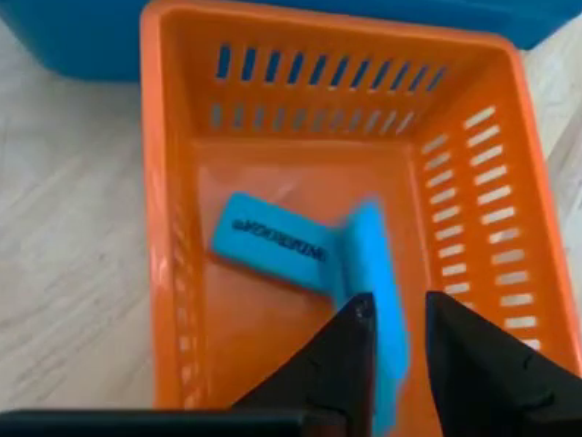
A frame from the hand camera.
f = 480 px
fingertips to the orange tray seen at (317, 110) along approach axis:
2.7 in
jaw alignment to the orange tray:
0.9 in to the left, 1.4 in up
